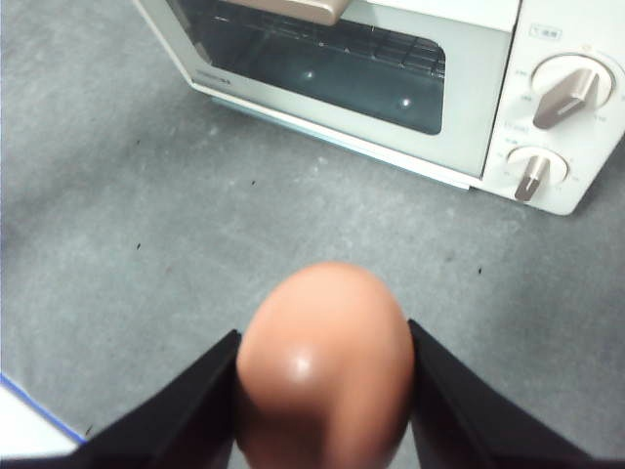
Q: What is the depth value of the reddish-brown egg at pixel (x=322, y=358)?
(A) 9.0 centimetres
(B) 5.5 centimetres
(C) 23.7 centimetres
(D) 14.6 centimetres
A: (A) 9.0 centimetres
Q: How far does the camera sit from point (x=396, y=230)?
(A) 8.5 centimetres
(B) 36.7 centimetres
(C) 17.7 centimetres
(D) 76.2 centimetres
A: (B) 36.7 centimetres
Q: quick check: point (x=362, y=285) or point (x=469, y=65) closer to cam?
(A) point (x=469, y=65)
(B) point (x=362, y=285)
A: (B) point (x=362, y=285)
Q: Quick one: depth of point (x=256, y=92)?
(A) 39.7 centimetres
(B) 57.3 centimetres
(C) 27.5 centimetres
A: (A) 39.7 centimetres
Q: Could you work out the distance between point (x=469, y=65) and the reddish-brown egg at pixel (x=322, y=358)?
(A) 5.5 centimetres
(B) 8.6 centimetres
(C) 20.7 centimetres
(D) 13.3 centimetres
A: (C) 20.7 centimetres
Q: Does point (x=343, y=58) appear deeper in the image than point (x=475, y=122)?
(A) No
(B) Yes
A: (B) Yes
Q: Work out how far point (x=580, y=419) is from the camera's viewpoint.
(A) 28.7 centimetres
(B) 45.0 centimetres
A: (A) 28.7 centimetres
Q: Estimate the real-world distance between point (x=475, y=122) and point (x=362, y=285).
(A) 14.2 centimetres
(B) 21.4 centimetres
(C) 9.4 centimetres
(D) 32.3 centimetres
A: (B) 21.4 centimetres
